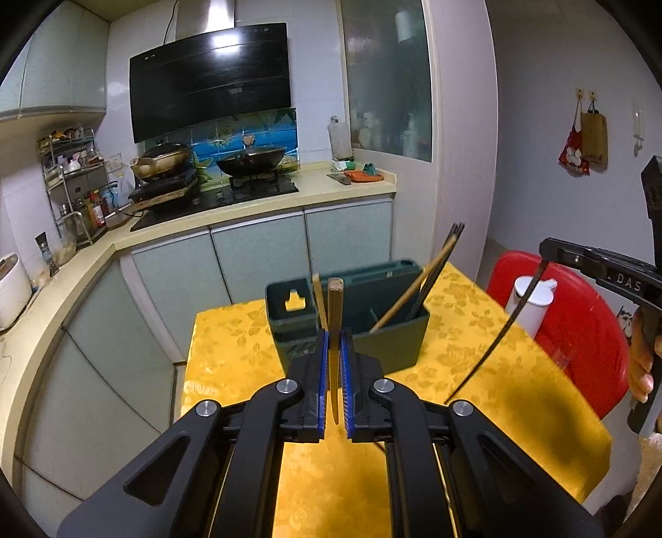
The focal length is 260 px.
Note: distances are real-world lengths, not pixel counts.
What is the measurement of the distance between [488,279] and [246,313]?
1.750 metres

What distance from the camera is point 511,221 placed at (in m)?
1.781

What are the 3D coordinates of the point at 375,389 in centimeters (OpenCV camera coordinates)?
(1.4, 3.6, 7.3)

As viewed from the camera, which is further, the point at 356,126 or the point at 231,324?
the point at 356,126

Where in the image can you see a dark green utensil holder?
(372, 327)

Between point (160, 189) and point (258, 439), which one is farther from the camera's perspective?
point (160, 189)

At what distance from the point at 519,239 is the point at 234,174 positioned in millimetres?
2195

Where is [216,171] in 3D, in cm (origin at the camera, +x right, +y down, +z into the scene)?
(-63.2, -57.5, 123.3)

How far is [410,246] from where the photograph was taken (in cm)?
100.1

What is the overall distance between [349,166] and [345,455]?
1.316 meters

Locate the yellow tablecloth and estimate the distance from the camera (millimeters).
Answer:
(459, 354), 395 millimeters

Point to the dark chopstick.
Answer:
(497, 339)

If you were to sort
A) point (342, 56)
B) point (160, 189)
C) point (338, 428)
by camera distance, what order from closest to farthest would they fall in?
point (338, 428)
point (160, 189)
point (342, 56)

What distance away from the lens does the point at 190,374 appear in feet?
1.268

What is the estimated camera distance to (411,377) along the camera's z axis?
370mm

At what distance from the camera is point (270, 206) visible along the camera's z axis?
0.891 m

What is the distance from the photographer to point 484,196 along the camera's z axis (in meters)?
0.827

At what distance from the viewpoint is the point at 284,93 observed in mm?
1025

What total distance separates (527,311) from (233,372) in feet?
2.347

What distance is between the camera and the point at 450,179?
2.442 ft

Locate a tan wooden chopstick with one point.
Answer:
(334, 315)
